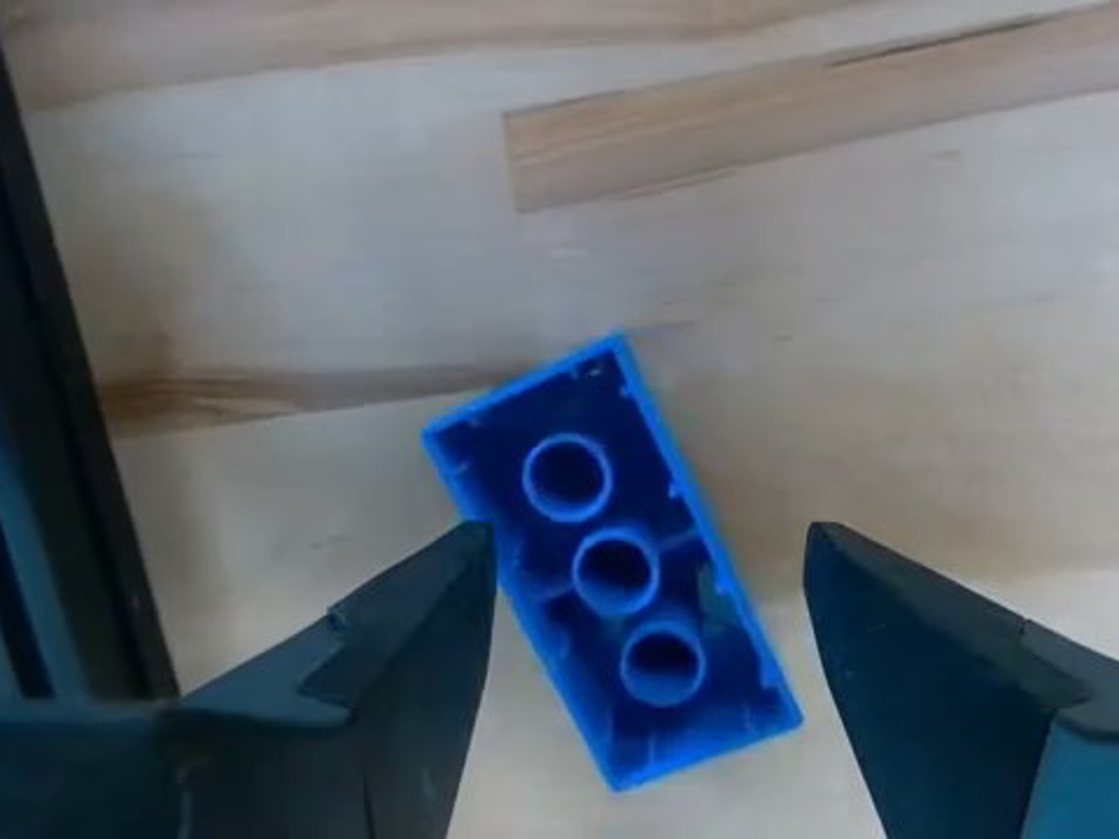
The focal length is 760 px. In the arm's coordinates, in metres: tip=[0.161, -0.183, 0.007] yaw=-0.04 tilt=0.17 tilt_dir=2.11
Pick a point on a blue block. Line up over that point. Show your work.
Blue block: at (609, 560)
Spot straight below the gripper: (662, 549)
Error right in the picture ≈ -0.008 m
Error up in the picture ≈ -0.002 m
Picture right, in the arm's axes = (cos(yaw), sin(yaw)) = (cos(-0.04), sin(-0.04)) = (0.999, -0.040)
Picture up, in the arm's axes = (-sin(yaw), cos(yaw)) = (0.040, 0.999)
Move = error right × picture right + error up × picture up = -0.008 × (0.999, -0.040) + (-0.002) × (0.040, 0.999) = (-0.008, -0.002) m
New position = tip + move = (0.161, -0.183) + (-0.008, -0.002) = (0.153, -0.185) m
Length of the move = √((-0.008)² + (-0.002)²) = 0.008 m
Lined up already (within 0.02 m)? 0.008 < 0.02, so yes
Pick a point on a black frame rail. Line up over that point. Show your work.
Black frame rail: at (17, 350)
Spot straight below the gripper: (662, 549)
Error right in the picture ≈ -0.107 m
Error up in the picture ≈ 0.030 m
Picture right, in the arm's axes = (cos(yaw), sin(yaw)) = (cos(-0.04), sin(-0.04)) = (0.999, -0.040)
Picture up, in the arm's axes = (-sin(yaw), cos(yaw)) = (0.040, 0.999)
Move = error right × picture right + error up × picture up = -0.107 × (0.999, -0.040) + 0.030 × (0.040, 0.999) = (-0.106, 0.034) m
New position = tip + move = (0.161, -0.183) + (-0.106, 0.034) = (0.055, -0.149) m
Length of the move = √((-0.106)² + 0.034²) = 0.111 m
Lined up already (within 0.02 m)? 0.111 ≥ 0.02, so no
